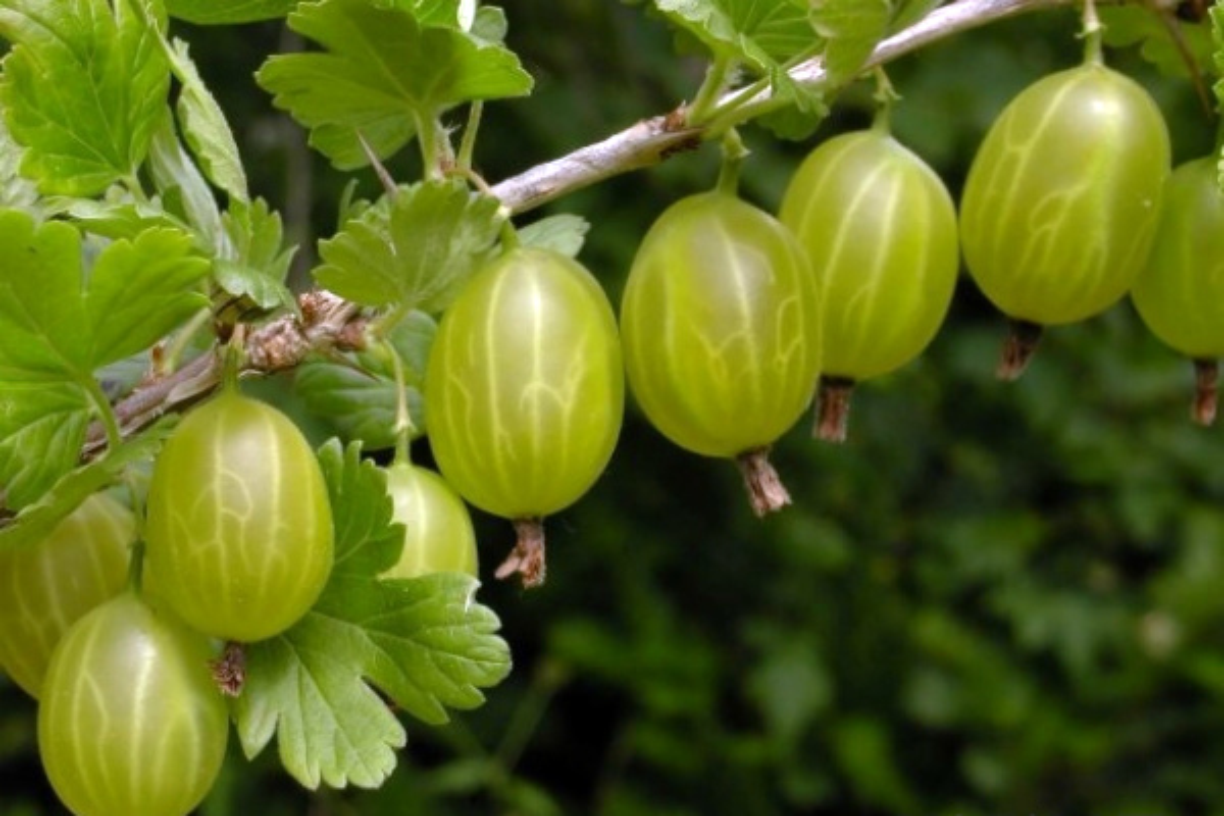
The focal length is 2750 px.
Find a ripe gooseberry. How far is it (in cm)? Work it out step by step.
Position in the image: (527, 394)
Endpoints: (523, 582), (535, 247)
Size in the image = sqrt((535 - 523)^2 + (582 - 247)^2) = 335 px
True size: about 2.9 cm
Distance from the camera = focal length * true size / size in the image = 2750 * 2.9 / 335 = 23.8 cm
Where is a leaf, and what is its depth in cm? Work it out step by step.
Position in the image: (366, 647)
Endpoints: (317, 786), (382, 476)
Size in the image = sqrt((382 - 317)^2 + (786 - 476)^2) = 317 px
True size: about 2.8 cm
Distance from the camera = focal length * true size / size in the image = 2750 * 2.8 / 317 = 24.3 cm
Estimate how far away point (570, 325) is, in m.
0.234
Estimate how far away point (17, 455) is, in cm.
23.6
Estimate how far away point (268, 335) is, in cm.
24.1
